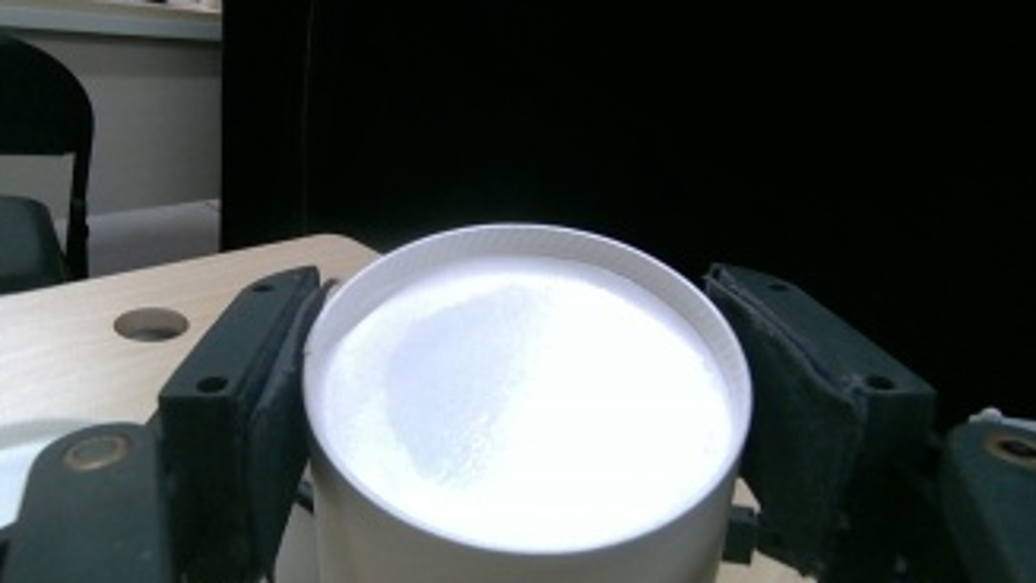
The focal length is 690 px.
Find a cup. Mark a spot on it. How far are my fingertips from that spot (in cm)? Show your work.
Where the fingertips would meet: pixel (506, 318), depth ≈ 11.4 cm
Cup: pixel (527, 375), depth ≈ 9.0 cm
Ahead = object depth − fingertip depth = 9.0 − 11.4 = -2.4 cm
Right of the fingertips ≈ 0.1 cm
Down from the fingertips ≈ 0.6 cm
Total distance = √(ahead² + right² + down²) = √((-2.4)² + 0.1² + 0.6²) = 2.5 cm
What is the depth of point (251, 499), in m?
0.07
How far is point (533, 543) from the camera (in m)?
0.07
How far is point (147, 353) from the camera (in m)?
0.46
